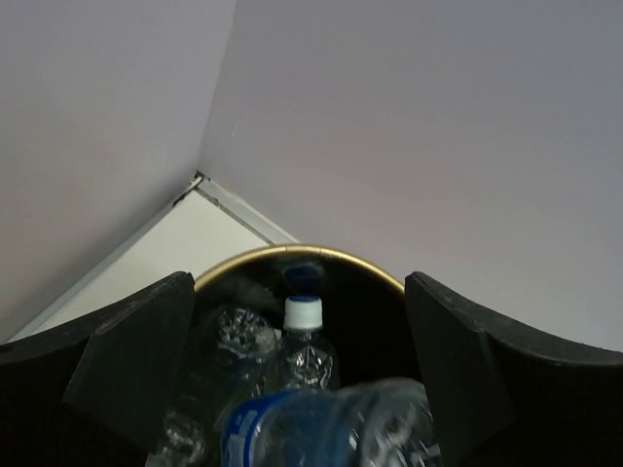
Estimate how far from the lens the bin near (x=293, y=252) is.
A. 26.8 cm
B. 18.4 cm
A
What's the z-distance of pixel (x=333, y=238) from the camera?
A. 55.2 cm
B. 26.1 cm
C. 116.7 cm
A
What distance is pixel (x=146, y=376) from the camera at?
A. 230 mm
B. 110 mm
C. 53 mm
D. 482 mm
B
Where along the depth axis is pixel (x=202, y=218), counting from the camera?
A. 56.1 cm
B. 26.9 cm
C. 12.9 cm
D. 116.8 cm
A
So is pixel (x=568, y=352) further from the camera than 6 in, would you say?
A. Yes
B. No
B
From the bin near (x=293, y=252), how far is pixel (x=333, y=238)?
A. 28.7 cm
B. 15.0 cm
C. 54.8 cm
A
